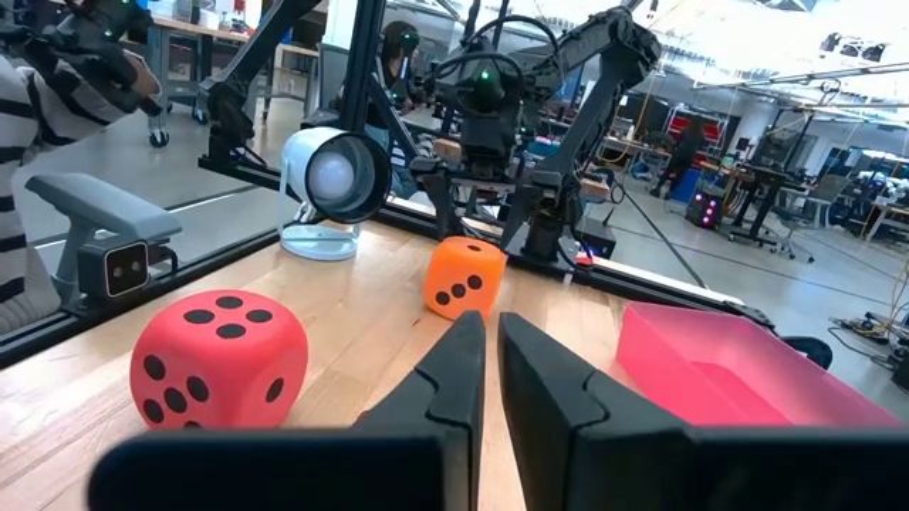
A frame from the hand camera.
the red die @ column 219, row 354 left/right of gripper ... left
end effector tip to the orange die @ column 465, row 271 distance ... 406 mm
end effector approach offset of the red die @ column 219, row 354 ... 135 mm
